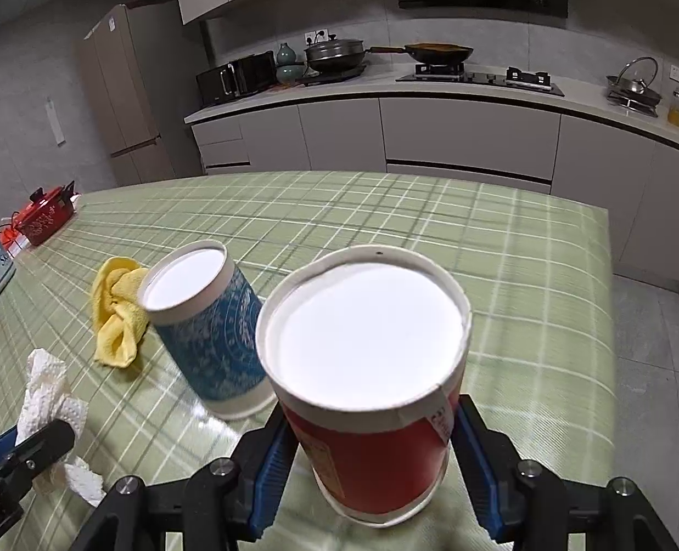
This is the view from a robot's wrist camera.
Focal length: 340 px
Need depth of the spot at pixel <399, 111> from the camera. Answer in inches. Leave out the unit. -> 51.8
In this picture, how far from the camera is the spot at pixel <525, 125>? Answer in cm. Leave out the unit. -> 109.0
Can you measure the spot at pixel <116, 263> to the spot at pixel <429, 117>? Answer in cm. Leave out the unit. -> 133.9
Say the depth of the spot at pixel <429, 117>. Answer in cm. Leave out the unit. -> 127.4
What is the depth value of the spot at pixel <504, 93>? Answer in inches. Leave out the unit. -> 41.5
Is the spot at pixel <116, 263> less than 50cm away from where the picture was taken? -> yes
